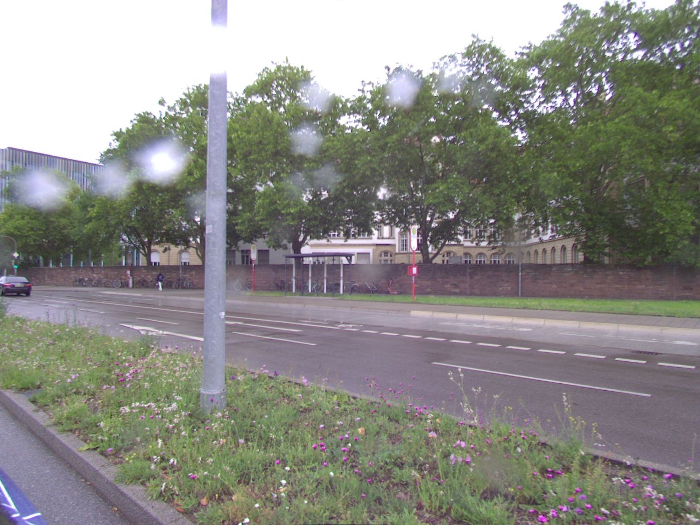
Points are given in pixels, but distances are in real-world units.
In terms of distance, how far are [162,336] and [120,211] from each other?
30.3m

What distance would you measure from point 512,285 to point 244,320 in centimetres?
2137

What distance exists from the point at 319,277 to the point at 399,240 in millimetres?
29465

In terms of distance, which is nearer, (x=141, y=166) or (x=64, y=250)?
(x=141, y=166)

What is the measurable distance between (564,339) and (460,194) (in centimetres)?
1622

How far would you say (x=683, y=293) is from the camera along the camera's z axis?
29.1 m

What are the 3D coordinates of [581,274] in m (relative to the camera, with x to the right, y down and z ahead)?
(15.78, 0.81, 30.07)

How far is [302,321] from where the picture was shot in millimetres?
15713

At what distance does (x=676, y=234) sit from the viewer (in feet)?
84.1

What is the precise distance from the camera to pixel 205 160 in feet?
13.2

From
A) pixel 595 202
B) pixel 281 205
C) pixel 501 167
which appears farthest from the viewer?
pixel 595 202

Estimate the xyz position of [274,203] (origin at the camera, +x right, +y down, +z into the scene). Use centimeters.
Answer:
(-507, -387, 2913)

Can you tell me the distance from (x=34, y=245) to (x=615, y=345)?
69383 mm

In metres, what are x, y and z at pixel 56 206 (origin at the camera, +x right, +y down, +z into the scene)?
(-37.28, -6.87, 54.79)

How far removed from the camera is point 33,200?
54.9 m

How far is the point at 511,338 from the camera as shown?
37.6ft

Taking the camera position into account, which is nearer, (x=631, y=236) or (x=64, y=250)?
(x=631, y=236)

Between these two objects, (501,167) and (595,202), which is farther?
(595,202)

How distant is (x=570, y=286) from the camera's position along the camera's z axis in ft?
99.0

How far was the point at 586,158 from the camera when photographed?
24.9 metres

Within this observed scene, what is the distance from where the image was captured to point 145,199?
35341 mm

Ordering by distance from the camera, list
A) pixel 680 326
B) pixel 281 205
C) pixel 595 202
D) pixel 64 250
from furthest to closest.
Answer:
1. pixel 64 250
2. pixel 595 202
3. pixel 281 205
4. pixel 680 326

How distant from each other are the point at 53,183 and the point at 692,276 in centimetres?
7058
